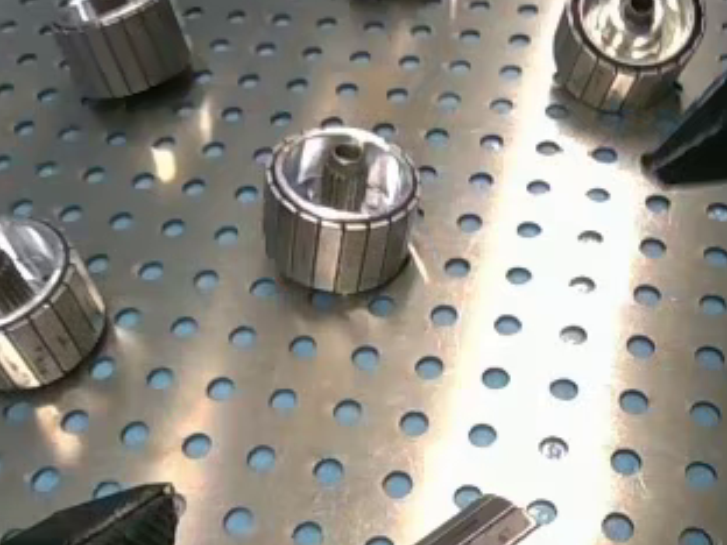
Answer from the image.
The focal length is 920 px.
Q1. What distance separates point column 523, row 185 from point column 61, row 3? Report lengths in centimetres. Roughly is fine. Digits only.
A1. 20

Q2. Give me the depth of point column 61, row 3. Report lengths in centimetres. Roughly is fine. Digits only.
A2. 36

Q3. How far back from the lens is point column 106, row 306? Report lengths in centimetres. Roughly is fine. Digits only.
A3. 27

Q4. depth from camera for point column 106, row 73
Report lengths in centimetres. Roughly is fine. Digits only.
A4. 32

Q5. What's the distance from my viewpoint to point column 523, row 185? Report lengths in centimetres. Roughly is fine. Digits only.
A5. 29

